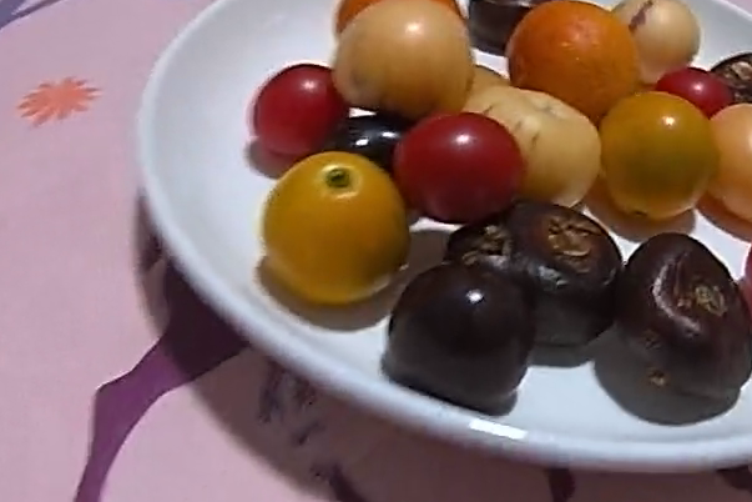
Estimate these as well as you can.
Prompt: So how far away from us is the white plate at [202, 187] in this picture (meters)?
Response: 0.202m.

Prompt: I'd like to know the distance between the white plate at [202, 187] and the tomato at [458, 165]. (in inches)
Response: 2.9in.

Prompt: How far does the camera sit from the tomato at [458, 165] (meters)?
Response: 0.179m.

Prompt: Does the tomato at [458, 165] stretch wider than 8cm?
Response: No.

